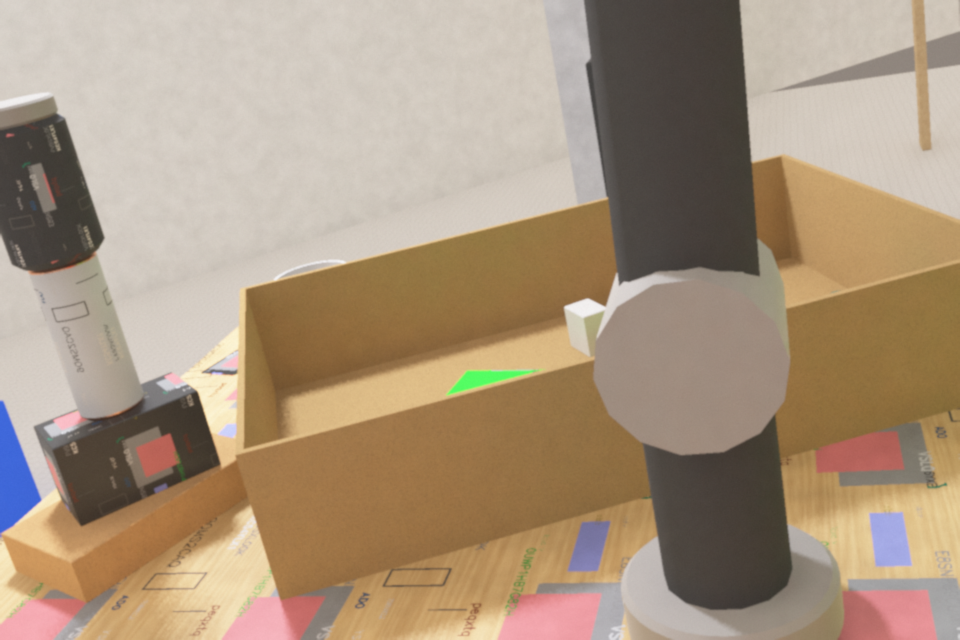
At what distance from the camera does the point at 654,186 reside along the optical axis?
21.26 inches

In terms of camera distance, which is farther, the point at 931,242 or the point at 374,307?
the point at 374,307

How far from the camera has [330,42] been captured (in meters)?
4.244

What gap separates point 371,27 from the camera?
4305mm

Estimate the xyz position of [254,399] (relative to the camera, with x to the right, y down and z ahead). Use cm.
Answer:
(-18.9, 6.7, 91.5)

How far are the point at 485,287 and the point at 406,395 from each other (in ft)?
0.525

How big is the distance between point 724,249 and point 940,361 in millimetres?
372

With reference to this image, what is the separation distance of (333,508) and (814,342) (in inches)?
14.64

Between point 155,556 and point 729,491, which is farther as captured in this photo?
point 155,556

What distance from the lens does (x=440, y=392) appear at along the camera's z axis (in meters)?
1.068

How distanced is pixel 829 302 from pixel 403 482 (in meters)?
0.337

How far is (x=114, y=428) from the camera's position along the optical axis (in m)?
0.873

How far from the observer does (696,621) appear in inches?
24.44

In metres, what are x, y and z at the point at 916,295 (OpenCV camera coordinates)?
(0.325, -0.018, 0.813)

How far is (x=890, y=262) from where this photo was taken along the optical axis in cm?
101.1

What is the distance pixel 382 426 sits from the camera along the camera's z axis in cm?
76.1

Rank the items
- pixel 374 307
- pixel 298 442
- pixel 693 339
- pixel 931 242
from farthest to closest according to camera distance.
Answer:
pixel 374 307 > pixel 931 242 > pixel 298 442 > pixel 693 339

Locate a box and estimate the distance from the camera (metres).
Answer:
(121, 532), 0.854 metres
